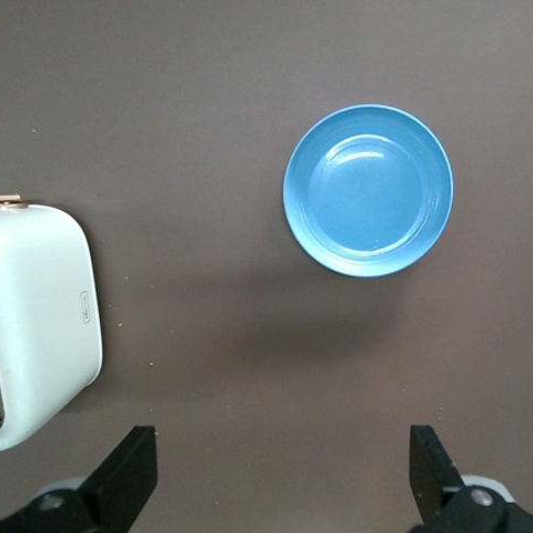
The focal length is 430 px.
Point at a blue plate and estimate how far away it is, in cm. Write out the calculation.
Location: (369, 189)
Opposite edges: (368, 104), (368, 275)
Size in pixels = 275 - 104 = 171 px
Real size: about 19.8 cm
Depth = focal length * real size / size in pixels = 430 * 19.8 / 171 = 49.8 cm
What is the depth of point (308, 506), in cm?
61.3
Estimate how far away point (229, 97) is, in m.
0.495
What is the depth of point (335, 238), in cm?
52.7
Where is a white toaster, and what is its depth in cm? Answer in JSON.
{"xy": [21, 254], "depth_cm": 39.4}
